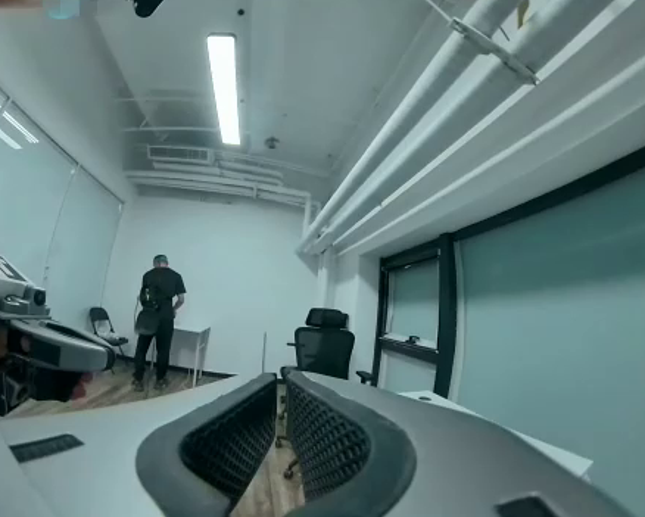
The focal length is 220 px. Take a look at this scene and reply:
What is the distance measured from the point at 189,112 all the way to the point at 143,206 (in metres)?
1.648

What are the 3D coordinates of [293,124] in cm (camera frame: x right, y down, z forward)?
(-31.6, -168.1, 253.6)

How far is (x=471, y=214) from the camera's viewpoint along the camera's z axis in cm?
129.7

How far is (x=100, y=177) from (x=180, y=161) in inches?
42.86

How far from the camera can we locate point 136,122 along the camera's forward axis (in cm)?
224.9

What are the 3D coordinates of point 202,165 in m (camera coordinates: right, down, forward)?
(-1.618, -1.305, 2.658)

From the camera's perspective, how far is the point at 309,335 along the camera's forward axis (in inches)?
74.61

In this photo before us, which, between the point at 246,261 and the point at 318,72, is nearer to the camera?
the point at 318,72

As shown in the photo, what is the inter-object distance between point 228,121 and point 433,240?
85.41 inches

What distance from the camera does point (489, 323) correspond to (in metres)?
1.263

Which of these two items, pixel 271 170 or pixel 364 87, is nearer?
pixel 364 87

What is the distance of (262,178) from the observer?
118.30 inches

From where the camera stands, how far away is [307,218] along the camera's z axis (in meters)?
3.084

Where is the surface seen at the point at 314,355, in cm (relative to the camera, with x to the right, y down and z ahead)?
(-5.5, 83.9, 183.2)

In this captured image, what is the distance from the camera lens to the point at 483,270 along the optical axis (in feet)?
4.509

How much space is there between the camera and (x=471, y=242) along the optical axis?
1.499m

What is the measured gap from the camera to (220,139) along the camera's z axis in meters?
2.771

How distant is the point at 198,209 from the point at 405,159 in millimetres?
3045

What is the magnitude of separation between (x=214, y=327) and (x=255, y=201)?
2065 mm

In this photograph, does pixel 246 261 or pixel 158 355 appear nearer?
pixel 158 355

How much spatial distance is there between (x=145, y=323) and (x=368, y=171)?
252.4cm
